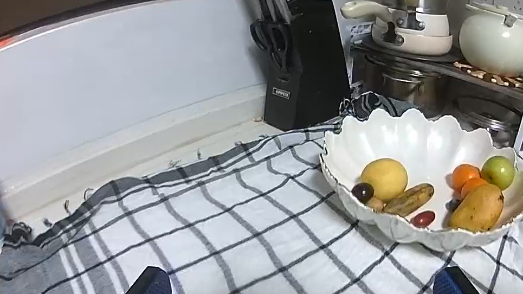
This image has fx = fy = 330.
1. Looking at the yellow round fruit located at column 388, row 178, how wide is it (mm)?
53 mm
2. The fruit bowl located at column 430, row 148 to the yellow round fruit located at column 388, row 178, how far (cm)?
15.9 cm
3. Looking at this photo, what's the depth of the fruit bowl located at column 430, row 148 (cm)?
50.5 cm
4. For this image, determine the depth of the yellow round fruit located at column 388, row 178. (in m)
0.391 m
